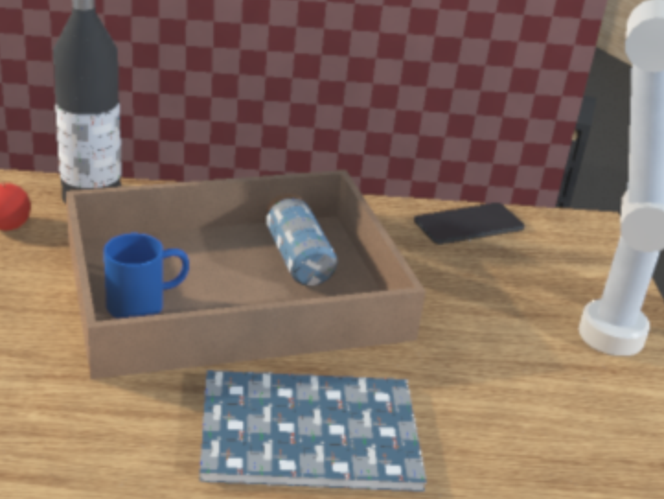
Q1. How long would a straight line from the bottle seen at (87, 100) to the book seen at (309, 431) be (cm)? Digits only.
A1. 56

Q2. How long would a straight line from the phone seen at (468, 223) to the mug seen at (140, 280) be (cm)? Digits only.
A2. 52

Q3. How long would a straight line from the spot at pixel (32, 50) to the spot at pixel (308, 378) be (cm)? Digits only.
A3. 92

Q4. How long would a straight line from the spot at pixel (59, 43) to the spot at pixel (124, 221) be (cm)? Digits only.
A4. 26

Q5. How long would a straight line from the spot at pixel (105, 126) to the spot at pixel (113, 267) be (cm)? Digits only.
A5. 27

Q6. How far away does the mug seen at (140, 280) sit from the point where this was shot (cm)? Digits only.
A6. 115

